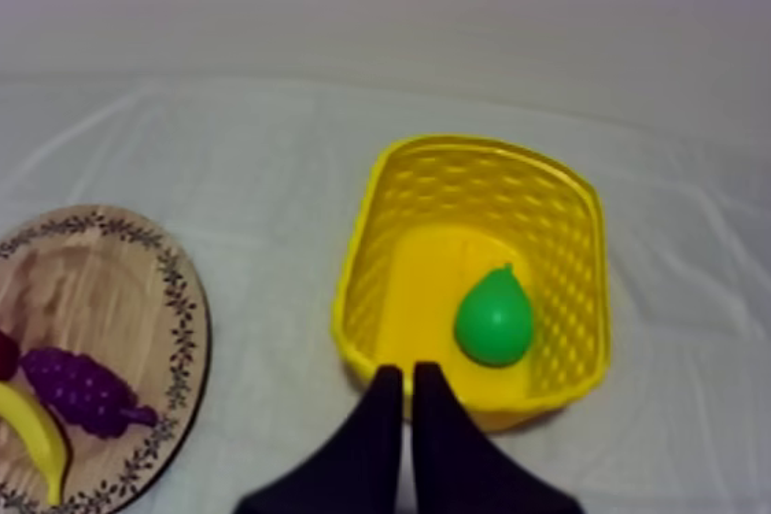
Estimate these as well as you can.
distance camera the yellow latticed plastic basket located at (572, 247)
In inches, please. I'd say 16.5 in.
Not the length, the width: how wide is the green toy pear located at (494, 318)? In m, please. 0.065 m wide.
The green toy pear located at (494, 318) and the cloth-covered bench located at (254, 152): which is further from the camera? The cloth-covered bench sits farther back.
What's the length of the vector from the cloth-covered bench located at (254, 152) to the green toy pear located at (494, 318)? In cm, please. Somewhere around 29.4 cm.
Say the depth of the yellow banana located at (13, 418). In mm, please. Close to 307 mm.
